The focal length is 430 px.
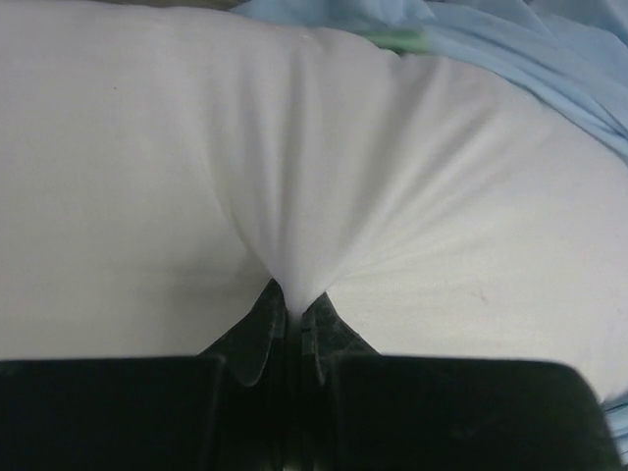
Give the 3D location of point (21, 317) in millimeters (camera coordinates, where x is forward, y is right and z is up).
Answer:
(157, -112, -31)

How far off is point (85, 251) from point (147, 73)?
79 millimetres

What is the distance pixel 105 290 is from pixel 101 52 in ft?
0.331

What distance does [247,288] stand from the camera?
172mm

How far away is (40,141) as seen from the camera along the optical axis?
0.169 metres

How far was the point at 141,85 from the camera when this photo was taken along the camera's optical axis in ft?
0.579

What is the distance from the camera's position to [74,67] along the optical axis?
0.175m

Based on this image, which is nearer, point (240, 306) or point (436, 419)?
point (436, 419)

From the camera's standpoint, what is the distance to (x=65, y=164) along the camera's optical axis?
0.169m

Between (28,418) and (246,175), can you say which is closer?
(28,418)

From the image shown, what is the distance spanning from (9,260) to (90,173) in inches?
1.82

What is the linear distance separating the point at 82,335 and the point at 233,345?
0.339ft

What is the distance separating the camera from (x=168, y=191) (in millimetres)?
172

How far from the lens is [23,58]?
0.172 m

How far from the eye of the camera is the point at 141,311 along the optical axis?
0.538 feet

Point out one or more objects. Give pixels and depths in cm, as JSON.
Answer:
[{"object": "pillow", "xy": [60, 177], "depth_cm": 16.8}]

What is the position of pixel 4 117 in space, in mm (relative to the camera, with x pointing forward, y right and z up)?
(168, -127, 48)
